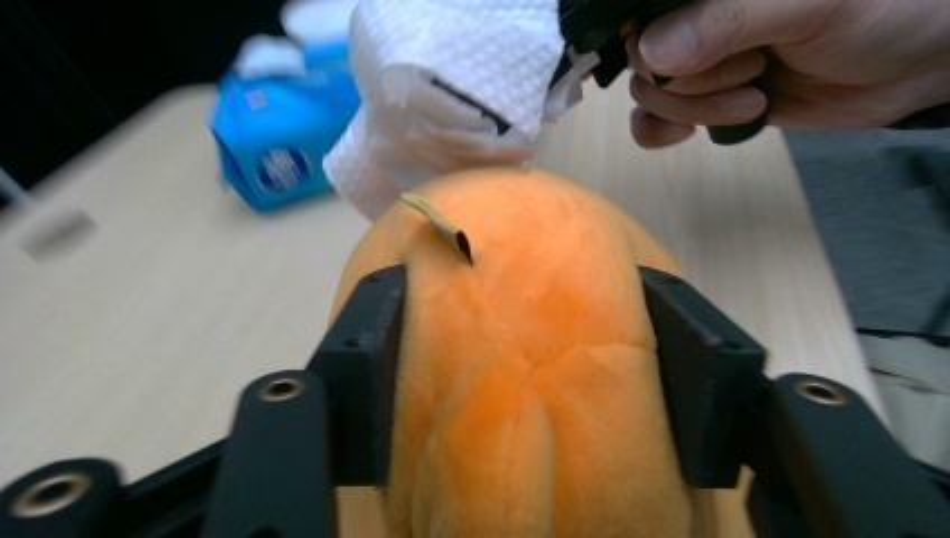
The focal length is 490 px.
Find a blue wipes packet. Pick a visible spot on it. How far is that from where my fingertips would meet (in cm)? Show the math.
Where the fingertips would meet: pixel (516, 301), depth ≈ 11.4 cm
Blue wipes packet: pixel (281, 117), depth ≈ 30.7 cm
Forward = object depth - fingertip depth = 30.7 - 11.4 = 19.3 cm
Right of the fingertips ≈ -13.2 cm
Down from the fingertips ≈ -10.4 cm
Total distance = sqrt(forward^2 + right^2 + down^2) = sqrt(19.3^2 + (-13.2)^2 + (-10.4)^2) = 25.6 cm
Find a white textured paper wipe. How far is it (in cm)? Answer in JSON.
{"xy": [453, 59], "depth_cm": 11.4}
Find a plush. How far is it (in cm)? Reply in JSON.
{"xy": [536, 456], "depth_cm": 7.2}
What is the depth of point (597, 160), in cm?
31.6
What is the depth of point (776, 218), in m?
0.252
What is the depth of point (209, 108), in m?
0.511
